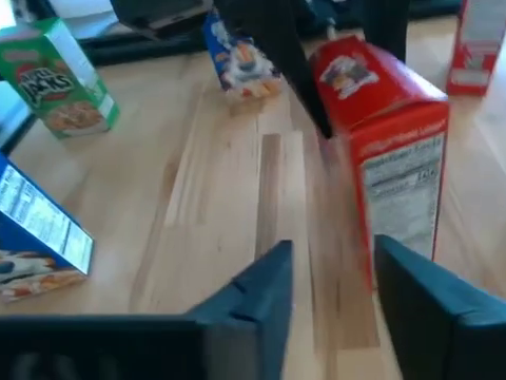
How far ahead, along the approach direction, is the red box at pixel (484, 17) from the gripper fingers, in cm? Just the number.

25.7

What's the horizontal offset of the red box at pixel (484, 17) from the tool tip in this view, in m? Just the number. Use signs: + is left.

-0.158

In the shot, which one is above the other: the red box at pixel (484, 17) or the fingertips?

the red box at pixel (484, 17)

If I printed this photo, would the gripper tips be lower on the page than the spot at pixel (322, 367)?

no

